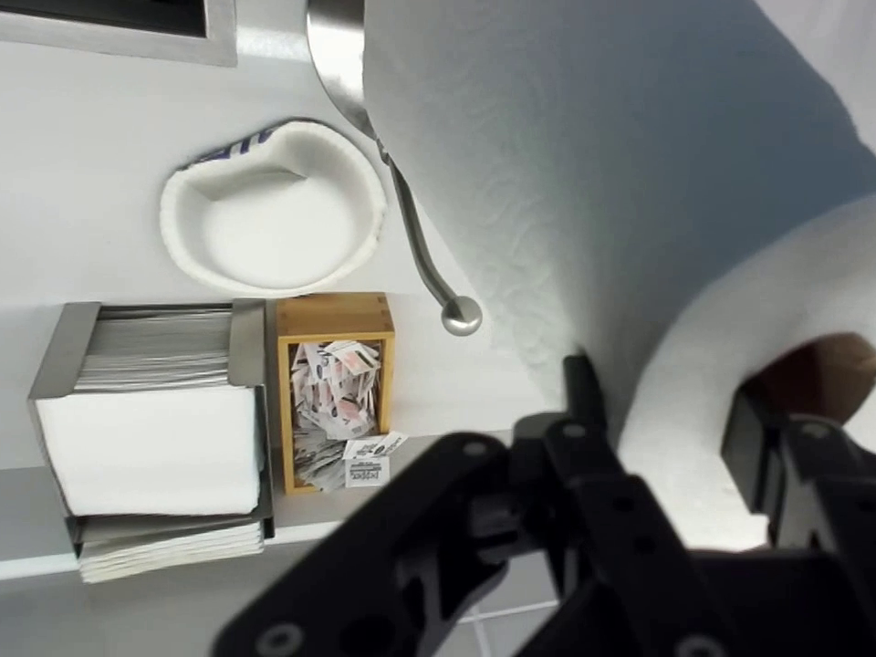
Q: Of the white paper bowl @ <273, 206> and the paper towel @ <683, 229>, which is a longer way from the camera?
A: The white paper bowl.
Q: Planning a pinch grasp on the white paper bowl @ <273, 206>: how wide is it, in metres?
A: Around 0.159m.
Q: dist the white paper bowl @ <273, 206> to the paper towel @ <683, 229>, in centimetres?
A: Around 40.4cm.
